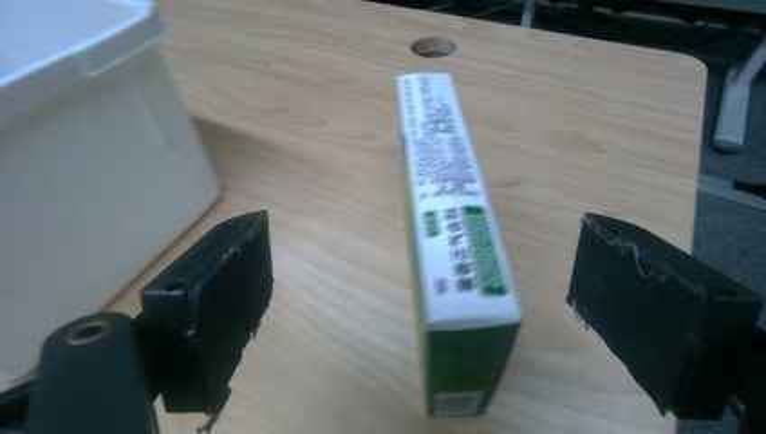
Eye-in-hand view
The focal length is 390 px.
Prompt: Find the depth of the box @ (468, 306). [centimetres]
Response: 11.6 centimetres

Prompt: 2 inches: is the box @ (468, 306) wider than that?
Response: no

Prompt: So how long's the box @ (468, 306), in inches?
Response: 6.3 inches

